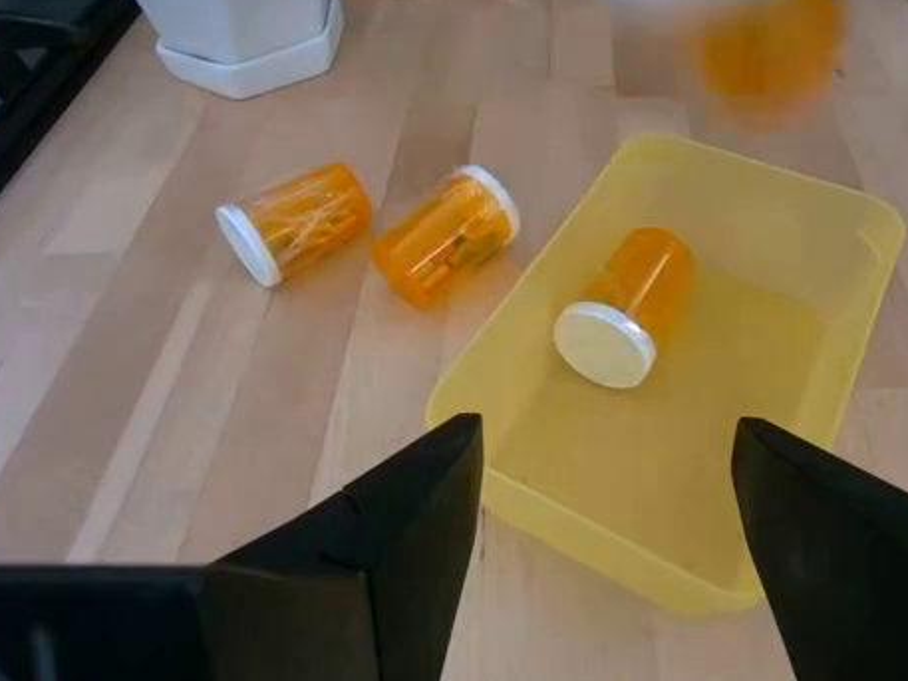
In the direction the gripper is pointing, how far off is the yellow bin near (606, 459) in millimeters?
=> ~146 mm
Is the pointing axis of your fingers within 30 mm of the white cap near (606, 344)? Return a boolean.
=> False
How far must the jaws travel forward to reach the level of the white cap near (606, 344) in millimeters?
=> ~164 mm
My hand camera: how far up or down to the yellow bin from my aim in millimeters?
=> Down by 88 mm
